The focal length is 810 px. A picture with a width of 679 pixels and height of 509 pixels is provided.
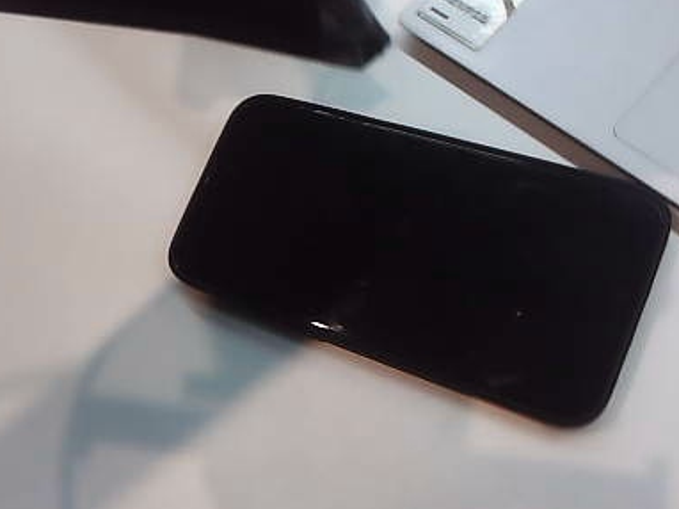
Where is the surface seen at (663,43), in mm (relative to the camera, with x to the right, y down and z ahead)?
(106, -69, 276)

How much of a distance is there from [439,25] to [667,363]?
0.144m

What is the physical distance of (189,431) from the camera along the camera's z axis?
28.7 cm

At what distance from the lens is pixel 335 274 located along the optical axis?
283 millimetres

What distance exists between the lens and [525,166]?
0.906ft

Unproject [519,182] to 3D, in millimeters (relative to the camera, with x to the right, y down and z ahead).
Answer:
(60, -24, 275)

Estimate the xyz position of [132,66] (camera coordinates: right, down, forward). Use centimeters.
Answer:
(-8.9, -8.1, 34.9)

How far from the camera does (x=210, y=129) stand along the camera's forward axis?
32.8 centimetres

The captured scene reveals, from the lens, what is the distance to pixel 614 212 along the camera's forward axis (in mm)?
261

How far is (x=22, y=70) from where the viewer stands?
0.367 meters

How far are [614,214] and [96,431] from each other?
0.649 ft

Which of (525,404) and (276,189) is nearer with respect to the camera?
(525,404)

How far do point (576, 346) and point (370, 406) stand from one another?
0.228ft

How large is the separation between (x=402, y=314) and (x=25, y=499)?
159 mm

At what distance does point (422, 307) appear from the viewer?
268mm

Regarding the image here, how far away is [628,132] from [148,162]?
0.598 ft

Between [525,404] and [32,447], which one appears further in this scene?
[32,447]

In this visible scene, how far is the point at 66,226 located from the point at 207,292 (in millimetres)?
77

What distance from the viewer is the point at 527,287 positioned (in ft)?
0.847

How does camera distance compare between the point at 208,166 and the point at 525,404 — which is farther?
the point at 208,166

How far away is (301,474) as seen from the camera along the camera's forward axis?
10.64 inches
